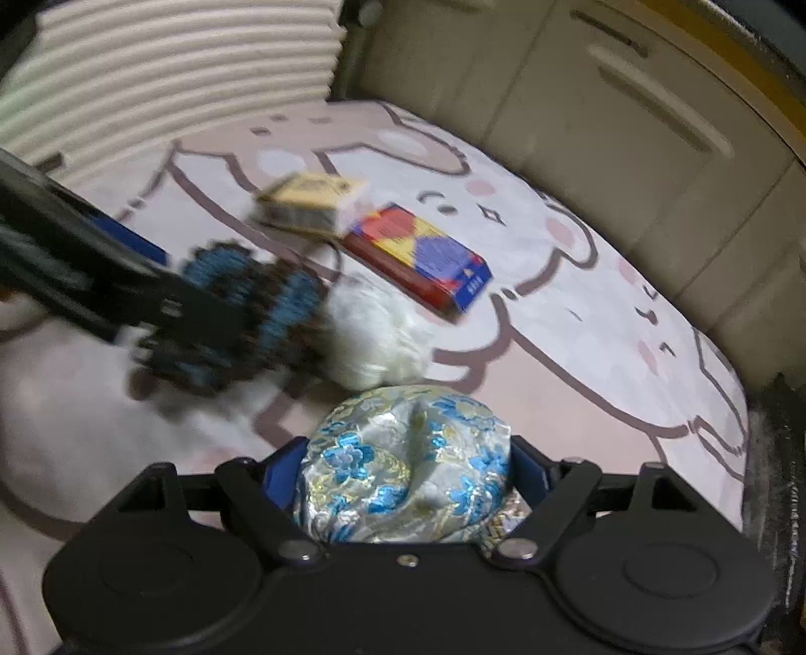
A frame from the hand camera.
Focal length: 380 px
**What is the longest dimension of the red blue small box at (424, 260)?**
About 10.1 centimeters

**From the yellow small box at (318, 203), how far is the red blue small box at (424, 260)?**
About 8.3 centimeters

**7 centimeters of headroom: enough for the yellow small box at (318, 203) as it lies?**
Yes

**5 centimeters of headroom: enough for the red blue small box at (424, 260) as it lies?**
Yes

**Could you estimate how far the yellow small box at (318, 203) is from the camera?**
About 22.9 centimeters

